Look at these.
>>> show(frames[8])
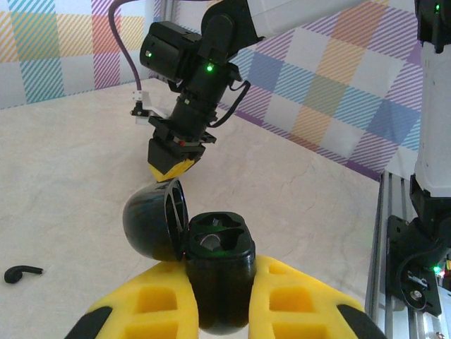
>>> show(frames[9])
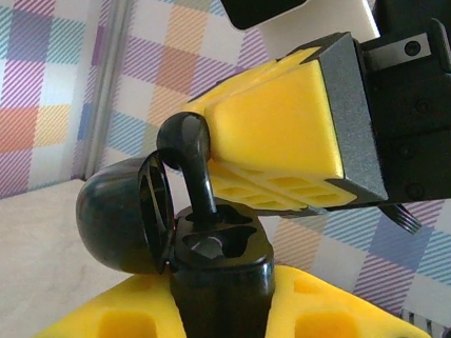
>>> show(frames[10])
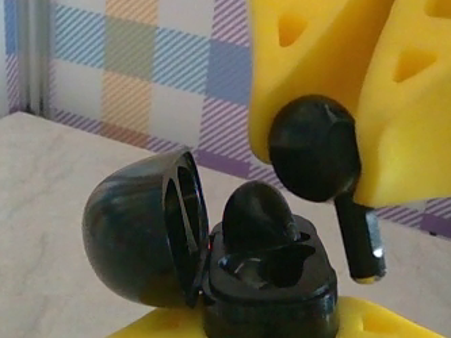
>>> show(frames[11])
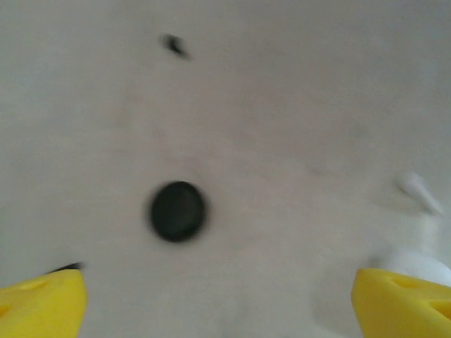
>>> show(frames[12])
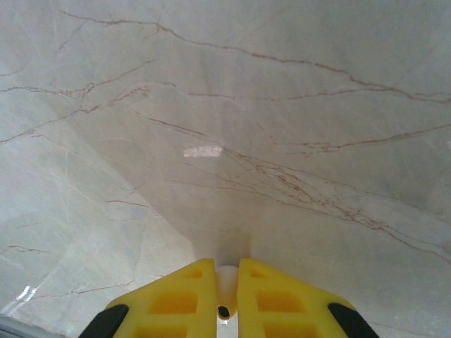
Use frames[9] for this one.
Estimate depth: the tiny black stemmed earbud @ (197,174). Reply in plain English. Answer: Judging by eye, the tiny black stemmed earbud @ (197,174) is 9.8 cm from the camera.
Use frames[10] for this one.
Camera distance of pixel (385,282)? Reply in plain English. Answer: The z-distance from the camera to pixel (385,282) is 56.3 cm.
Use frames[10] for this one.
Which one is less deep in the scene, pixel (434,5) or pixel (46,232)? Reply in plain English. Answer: Between pixel (434,5) and pixel (46,232), the one that comes first in depth is pixel (434,5).
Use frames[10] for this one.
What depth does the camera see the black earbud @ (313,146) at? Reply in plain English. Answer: The black earbud @ (313,146) lies at roughly 7.1 cm from the camera.
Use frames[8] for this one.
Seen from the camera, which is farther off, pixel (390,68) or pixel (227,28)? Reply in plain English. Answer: Of pixel (390,68) and pixel (227,28), the camera is farther from pixel (390,68).
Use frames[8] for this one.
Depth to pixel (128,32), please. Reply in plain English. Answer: Relative to the camera, pixel (128,32) sits at a depth of 74.9 cm.
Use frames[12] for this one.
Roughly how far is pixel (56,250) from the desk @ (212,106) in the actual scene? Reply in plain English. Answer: Straight-line distance, pixel (56,250) to the desk @ (212,106): 12.0 cm.
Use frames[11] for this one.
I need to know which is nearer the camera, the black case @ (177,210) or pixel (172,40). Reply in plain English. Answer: Comparing the black case @ (177,210) and pixel (172,40), the smaller distance from the camera belongs to the black case @ (177,210).
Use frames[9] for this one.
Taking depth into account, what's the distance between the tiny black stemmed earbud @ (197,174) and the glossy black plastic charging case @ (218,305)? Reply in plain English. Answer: The Euclidean distance from the tiny black stemmed earbud @ (197,174) to the glossy black plastic charging case @ (218,305) measures 3.3 cm.
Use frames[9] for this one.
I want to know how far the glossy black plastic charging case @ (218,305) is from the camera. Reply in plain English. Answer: Along the camera's viewing axis, the glossy black plastic charging case @ (218,305) is 7.5 cm out.
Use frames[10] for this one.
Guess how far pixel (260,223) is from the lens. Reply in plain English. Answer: Judging by eye, pixel (260,223) is 9.1 cm from the camera.
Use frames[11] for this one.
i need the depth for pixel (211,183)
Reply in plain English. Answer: In camera coordinates, pixel (211,183) has a depth of 25.7 cm.
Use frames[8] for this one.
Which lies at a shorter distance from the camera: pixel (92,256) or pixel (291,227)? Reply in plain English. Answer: In the depth comparison of pixel (92,256) and pixel (291,227), the closer one is pixel (92,256).
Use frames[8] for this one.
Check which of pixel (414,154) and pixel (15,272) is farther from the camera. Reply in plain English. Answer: Of pixel (414,154) and pixel (15,272), the camera is farther from pixel (414,154).
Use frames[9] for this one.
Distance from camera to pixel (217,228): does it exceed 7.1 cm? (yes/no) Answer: Yes.
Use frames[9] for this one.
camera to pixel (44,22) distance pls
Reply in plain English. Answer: The distance between the lens and pixel (44,22) is 74.2 cm.
